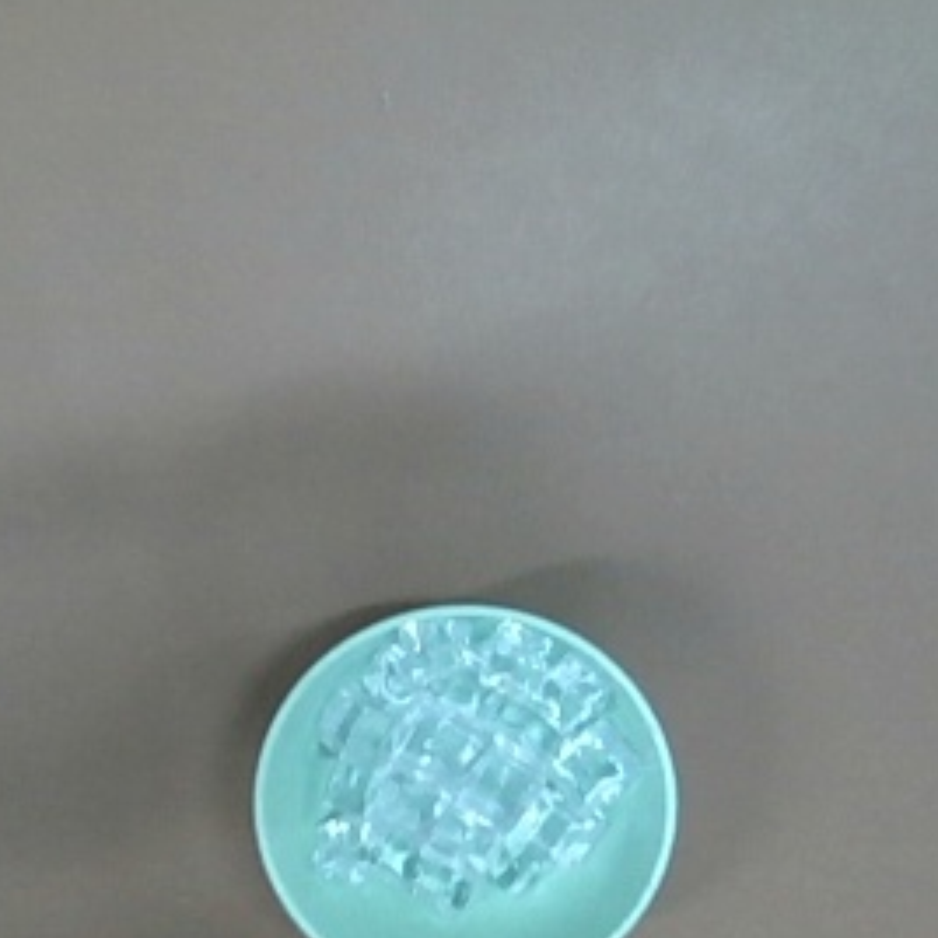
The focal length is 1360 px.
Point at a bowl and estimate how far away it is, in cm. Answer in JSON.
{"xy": [463, 799], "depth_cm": 45.6}
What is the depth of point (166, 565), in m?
0.471
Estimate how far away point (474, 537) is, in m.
0.464
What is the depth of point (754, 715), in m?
0.474
